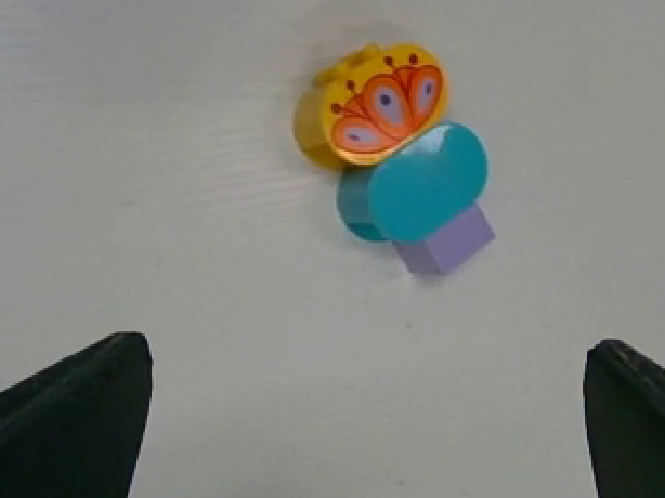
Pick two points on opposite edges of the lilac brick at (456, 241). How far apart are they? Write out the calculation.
Physical size ≈ 4.0 cm
Endpoints: (407, 266), (489, 225)
Size in pixels = √((489 − 407)² + (266 − 225)²) = 92 px
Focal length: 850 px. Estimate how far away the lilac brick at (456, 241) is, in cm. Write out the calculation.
Distance = focal length × physical size / size in pixels = 850 × 4.0 / 92 = 37.0 cm
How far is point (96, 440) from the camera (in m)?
0.123
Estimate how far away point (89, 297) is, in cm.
32.7
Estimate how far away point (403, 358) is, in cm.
39.2
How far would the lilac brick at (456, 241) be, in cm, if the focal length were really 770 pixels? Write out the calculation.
Distance = focal length × physical size / size in pixels = 770 × 4.0 / 92 = 33.5 cm
